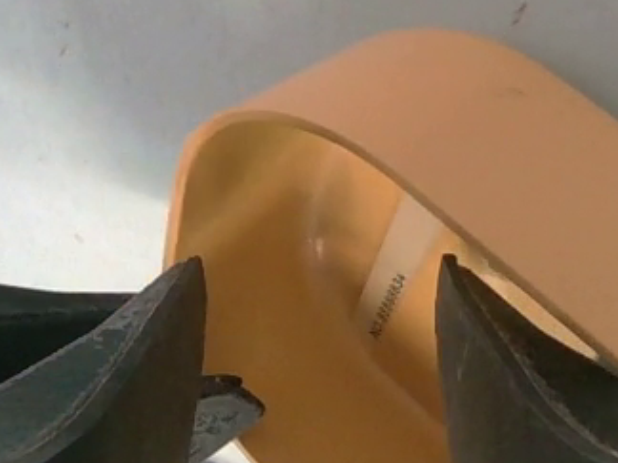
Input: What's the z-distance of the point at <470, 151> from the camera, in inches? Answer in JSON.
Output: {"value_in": 4.8}
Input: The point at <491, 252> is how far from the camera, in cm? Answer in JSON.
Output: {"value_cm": 11.3}
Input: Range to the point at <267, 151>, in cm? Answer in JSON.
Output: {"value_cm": 16.6}
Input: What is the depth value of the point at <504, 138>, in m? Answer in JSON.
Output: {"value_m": 0.125}
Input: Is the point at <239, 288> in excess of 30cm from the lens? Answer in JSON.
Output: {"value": false}
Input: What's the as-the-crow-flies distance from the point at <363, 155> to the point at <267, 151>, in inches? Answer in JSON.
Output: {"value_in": 1.8}
